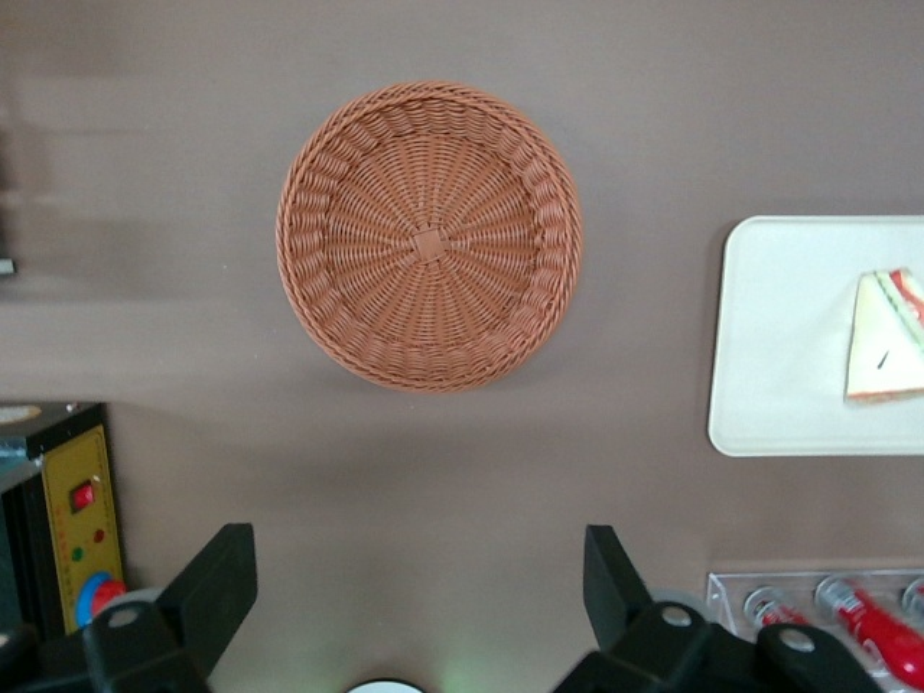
[request] Measure the gap from the fingertips to the basket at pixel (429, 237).
[reply] About 17.6 in
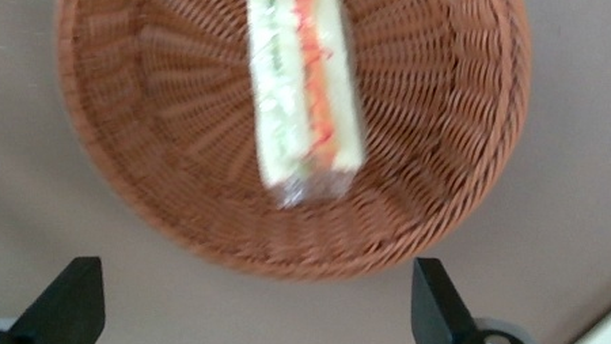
[request] Measure the gap from the fingertips to the sandwich.
[reply] About 5.0 in
